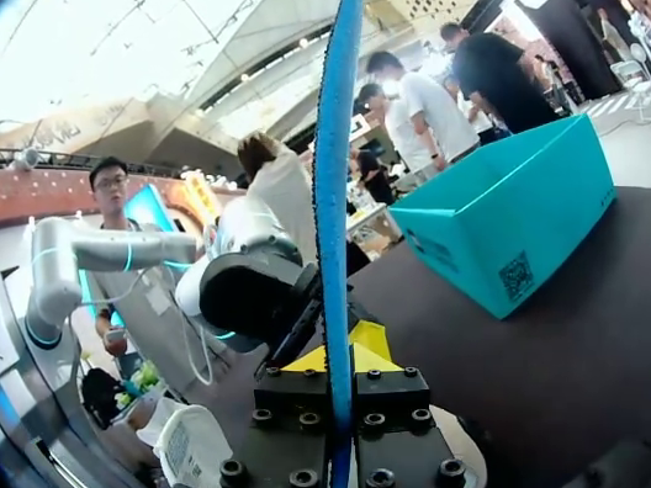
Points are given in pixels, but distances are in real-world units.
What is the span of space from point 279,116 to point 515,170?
735.8cm

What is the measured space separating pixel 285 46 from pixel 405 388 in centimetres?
659.6

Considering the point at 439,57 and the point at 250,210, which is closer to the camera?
the point at 250,210

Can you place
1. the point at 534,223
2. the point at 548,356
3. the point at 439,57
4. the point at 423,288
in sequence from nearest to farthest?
the point at 548,356 → the point at 534,223 → the point at 423,288 → the point at 439,57

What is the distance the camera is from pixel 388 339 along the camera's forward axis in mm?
370

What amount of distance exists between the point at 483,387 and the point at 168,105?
607.8cm

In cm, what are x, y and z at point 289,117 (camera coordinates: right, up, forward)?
(-106.6, 355.1, 666.3)

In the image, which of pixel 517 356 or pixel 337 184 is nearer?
pixel 337 184

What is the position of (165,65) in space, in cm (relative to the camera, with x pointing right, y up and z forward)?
(-306.0, 332.0, 330.6)

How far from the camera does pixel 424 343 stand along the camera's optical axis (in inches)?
12.05

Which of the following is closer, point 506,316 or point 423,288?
point 506,316

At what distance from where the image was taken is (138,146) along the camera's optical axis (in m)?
4.292

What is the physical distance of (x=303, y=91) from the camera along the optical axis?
6136 millimetres

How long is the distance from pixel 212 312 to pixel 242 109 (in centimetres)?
673.5

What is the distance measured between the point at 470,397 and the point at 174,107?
615.7 cm

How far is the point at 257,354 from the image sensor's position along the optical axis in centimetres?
69.9

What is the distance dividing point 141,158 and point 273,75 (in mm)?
3659

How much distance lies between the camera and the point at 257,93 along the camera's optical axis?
5.458 metres

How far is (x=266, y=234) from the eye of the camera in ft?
0.953

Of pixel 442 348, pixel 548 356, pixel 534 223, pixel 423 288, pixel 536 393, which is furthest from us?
pixel 423 288

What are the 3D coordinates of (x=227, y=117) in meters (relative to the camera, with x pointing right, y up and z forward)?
(-2.471, 3.121, 5.579)

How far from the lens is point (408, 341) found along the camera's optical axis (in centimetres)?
33.2

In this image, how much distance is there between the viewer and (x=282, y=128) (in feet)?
22.495
